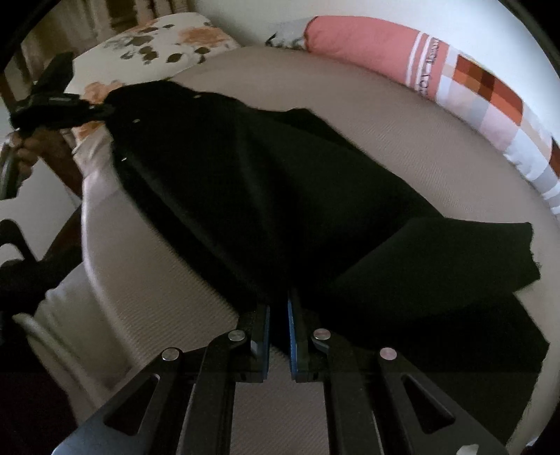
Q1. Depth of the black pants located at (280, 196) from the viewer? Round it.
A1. 0.18 metres, roughly.

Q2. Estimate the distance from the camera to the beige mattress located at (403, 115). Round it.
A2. I'd say 0.28 metres.

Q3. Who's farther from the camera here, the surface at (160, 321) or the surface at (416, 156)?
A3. The surface at (416, 156) is further away.

